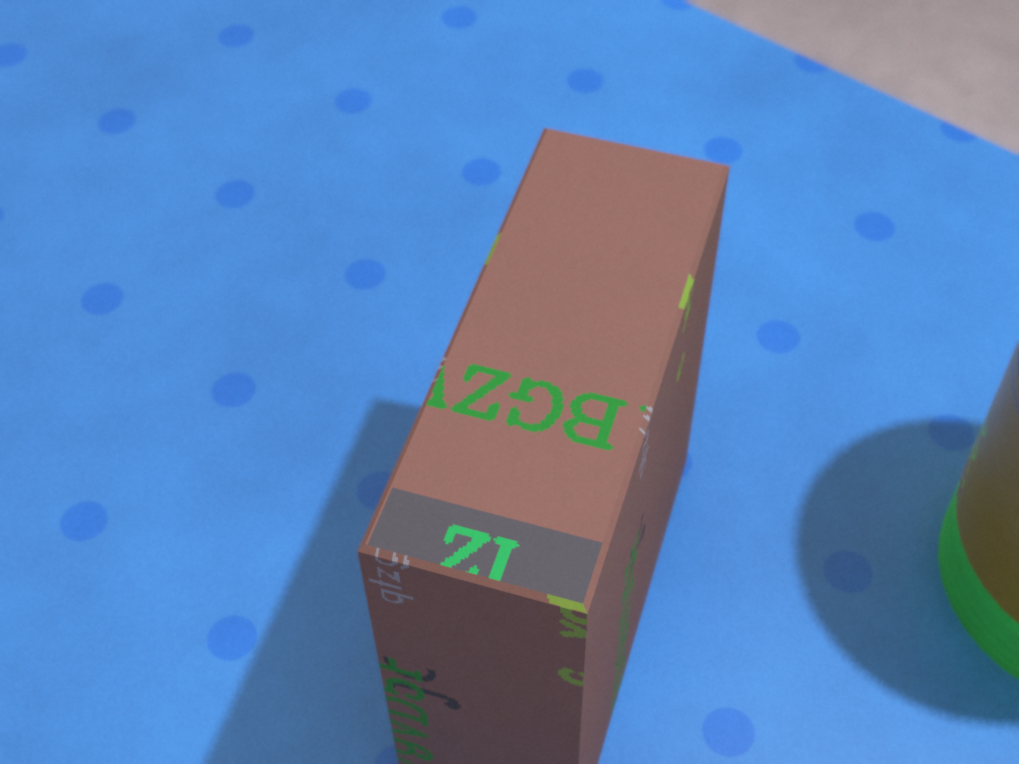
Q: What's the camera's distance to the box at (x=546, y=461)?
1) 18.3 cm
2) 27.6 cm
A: 1
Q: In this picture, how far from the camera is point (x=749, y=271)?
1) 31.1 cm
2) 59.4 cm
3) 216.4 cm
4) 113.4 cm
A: 1
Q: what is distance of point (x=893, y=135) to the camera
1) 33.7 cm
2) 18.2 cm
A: 1
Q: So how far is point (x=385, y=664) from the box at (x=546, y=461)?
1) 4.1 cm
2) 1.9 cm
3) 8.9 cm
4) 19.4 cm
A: 1
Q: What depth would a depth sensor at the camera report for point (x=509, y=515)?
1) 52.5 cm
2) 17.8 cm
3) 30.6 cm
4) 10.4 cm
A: 2
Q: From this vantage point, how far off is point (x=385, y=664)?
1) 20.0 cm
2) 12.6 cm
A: 1
